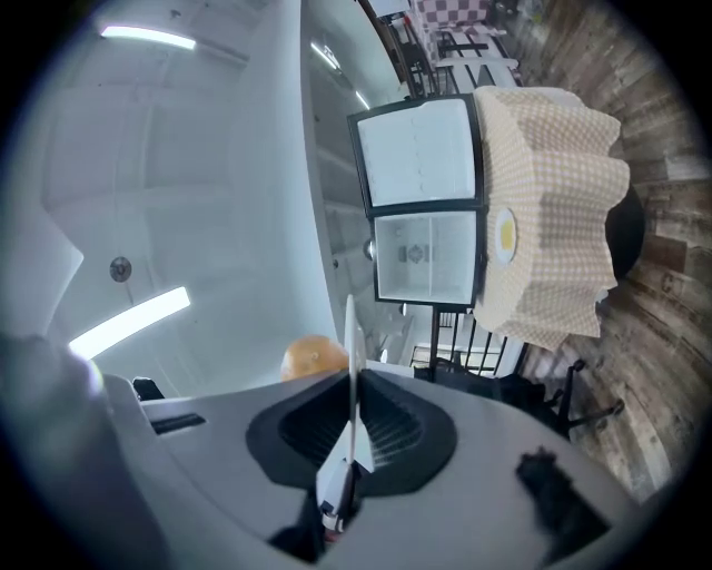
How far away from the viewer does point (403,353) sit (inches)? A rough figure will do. Depth: 189 inches.
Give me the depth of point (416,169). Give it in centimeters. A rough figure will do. I'd say 49 centimeters.
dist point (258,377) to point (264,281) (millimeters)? I get 1646 millimeters.
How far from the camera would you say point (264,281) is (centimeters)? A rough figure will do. Roughly 238 centimeters.
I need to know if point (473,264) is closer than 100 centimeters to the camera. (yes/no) yes
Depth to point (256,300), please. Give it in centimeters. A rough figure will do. The depth is 245 centimeters.
